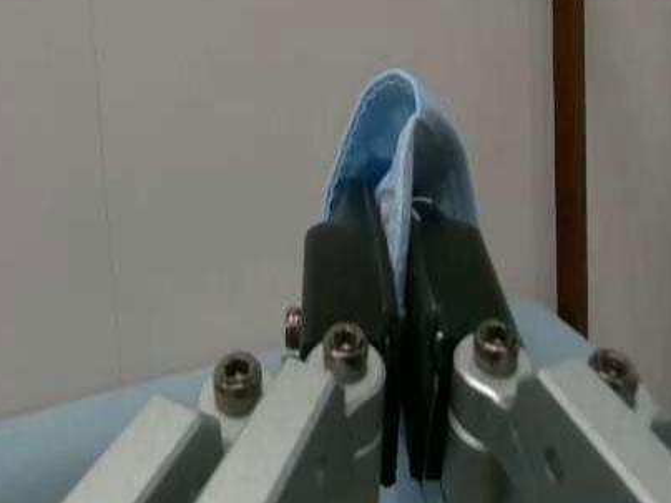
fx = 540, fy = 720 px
Question: What's the camera depth reading for pixel column 607, row 274? In millimetres, please. No need to be exact. Number only.
Answer: 1025

Question: Depth reading at pixel column 75, row 191? In millimetres, please. No need to be exact. Number only.
Answer: 612

Question: Checking: how far is pixel column 387, row 22 from my camera right now? In millimetres, please. No need to be exact. Number only.
Answer: 761

Question: Tell me the distance from the viewpoint to pixel column 296, row 188. In millimetres, please. No need to be exact. Number only.
Answer: 724

Question: What's the range from the camera to pixel column 40, row 278? In millimetres, please. No need to be exact. Number only.
Answer: 604

Question: Estimate how far from the lens pixel column 146, row 273 is. In millimetres, please. No need to be exact. Number only.
Answer: 653

